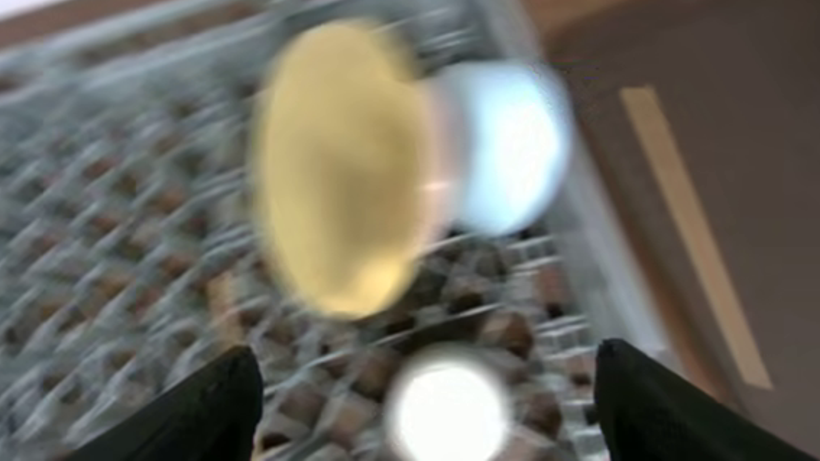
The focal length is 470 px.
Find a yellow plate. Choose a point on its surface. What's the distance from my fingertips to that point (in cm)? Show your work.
Where the fingertips would meet: pixel (412, 367), depth ≈ 9.5 cm
Yellow plate: pixel (337, 158), depth ≈ 26.2 cm
Forward = object depth − fingertip depth = 26.2 − 9.5 = 16.7 cm
Right of the fingertips ≈ -4.3 cm
Down from the fingertips ≈ -5.8 cm
Straight-line distance = √(forward² + right² + down²) = √(16.7² + (-4.3)² + (-5.8)²) = 18.2 cm
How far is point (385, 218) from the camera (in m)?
0.241
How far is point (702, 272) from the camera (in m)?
0.351
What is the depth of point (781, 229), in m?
0.356
